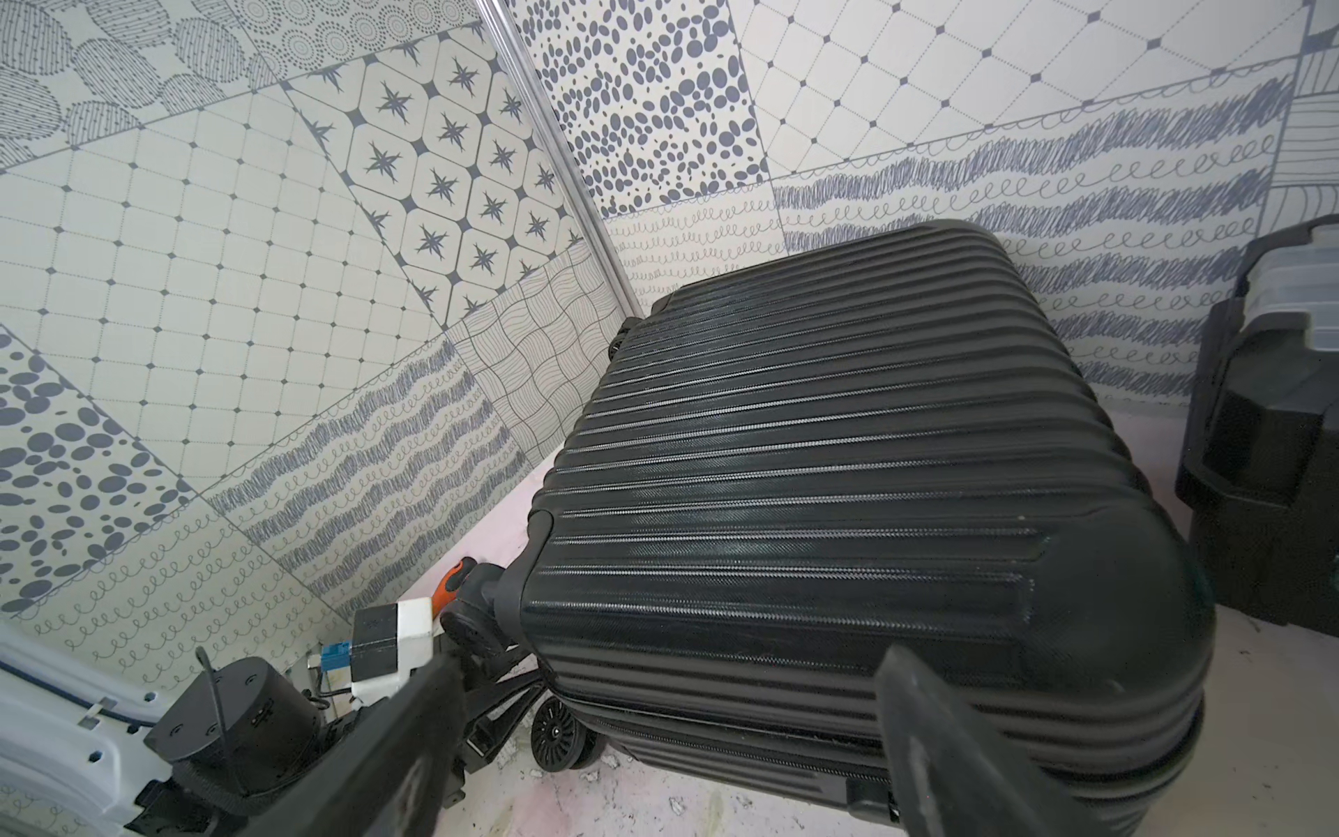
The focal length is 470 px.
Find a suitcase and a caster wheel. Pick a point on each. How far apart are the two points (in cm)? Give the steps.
Suitcase: at (844, 472), depth ≈ 24.6 cm
Caster wheel: at (560, 734), depth ≈ 36.0 cm
Gap in the image plane ≈ 26.6 cm
Depth gap = 36.0 − 24.6 = 11.4 cm
Total distance = √(gap in the image plane² + depth gap²) = √(26.6² + 11.4²) = 28.9 cm
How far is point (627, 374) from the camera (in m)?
0.433
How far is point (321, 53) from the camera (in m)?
0.602
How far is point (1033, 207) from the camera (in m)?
0.436
